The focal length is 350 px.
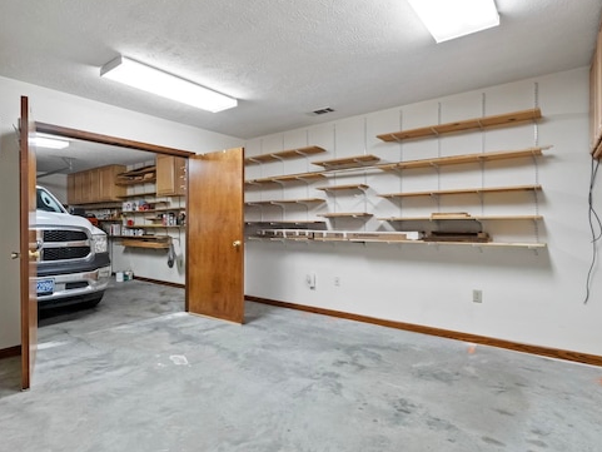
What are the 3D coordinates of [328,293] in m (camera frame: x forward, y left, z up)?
(4.61, -0.34, -0.87)

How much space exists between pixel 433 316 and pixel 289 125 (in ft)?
9.69

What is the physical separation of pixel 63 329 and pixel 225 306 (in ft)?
5.82

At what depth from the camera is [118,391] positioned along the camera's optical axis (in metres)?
2.40

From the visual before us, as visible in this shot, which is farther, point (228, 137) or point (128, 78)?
point (228, 137)

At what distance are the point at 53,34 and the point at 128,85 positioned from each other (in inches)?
34.2

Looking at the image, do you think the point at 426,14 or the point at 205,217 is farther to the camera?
the point at 205,217

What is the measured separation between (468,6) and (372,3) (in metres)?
0.56

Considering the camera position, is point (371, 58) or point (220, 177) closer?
point (371, 58)

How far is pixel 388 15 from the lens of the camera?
2.25 metres

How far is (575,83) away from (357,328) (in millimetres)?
3046

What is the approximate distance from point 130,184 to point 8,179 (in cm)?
429

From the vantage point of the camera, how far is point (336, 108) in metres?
4.10

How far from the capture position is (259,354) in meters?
3.14

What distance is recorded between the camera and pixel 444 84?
11.2 feet

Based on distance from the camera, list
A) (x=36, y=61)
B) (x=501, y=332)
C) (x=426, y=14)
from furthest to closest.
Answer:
(x=501, y=332) → (x=36, y=61) → (x=426, y=14)

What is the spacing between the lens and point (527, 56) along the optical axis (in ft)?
9.51

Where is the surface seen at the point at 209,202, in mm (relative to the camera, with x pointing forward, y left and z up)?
(4371, 1161, 302)

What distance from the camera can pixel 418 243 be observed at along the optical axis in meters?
3.84

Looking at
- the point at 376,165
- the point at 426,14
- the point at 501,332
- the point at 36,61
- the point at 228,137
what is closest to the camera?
the point at 426,14

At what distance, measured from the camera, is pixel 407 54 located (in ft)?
9.15

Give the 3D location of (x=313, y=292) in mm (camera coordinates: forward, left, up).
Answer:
(4746, -153, -882)

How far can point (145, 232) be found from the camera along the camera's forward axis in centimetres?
706
